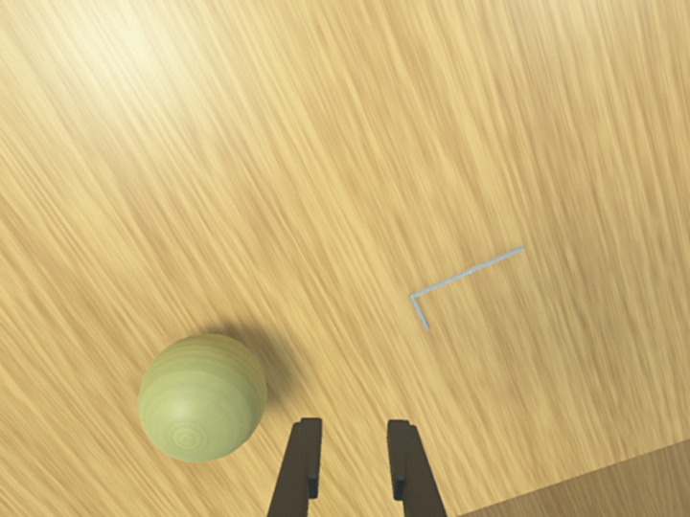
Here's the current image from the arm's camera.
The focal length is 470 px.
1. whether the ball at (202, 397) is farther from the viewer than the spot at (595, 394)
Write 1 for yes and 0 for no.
0
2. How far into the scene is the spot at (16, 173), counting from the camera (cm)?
24.2 cm
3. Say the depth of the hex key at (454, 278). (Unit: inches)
10.4 in
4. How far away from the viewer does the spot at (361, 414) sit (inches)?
11.8 in
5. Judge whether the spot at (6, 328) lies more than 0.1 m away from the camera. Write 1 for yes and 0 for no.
1
